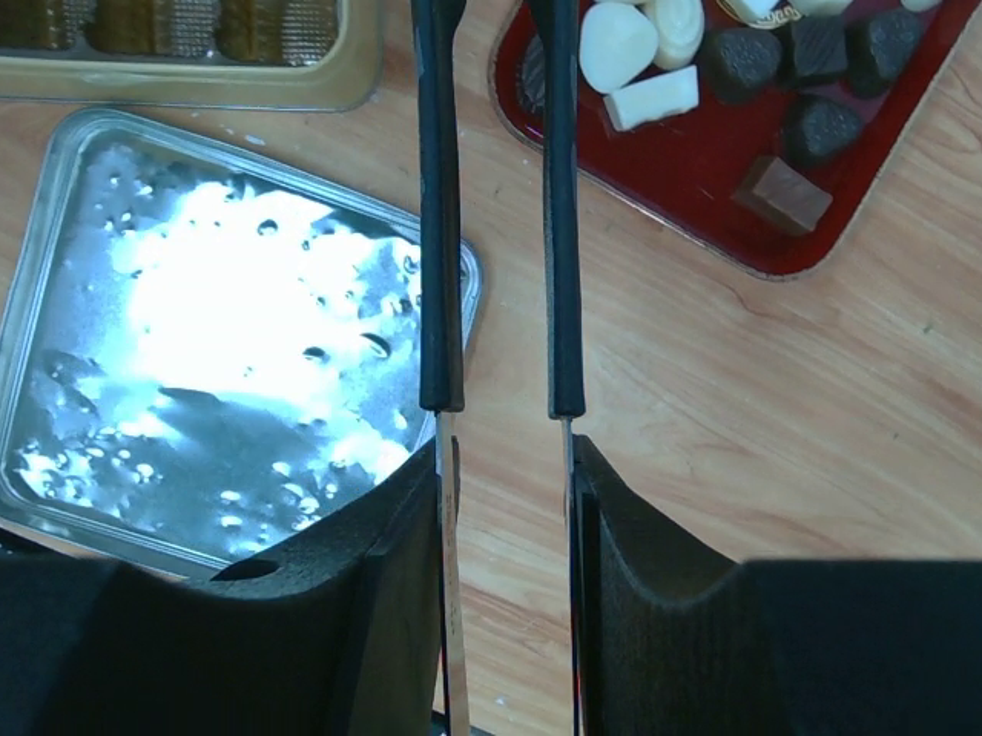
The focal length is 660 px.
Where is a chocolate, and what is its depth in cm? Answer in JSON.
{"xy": [780, 195], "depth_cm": 28.1}
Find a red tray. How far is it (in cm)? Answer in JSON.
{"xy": [671, 164], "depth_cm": 29.1}
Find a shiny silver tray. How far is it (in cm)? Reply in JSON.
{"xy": [201, 410], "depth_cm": 29.5}
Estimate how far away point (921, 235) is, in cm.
30.5
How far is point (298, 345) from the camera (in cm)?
29.3
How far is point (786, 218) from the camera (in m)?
0.285
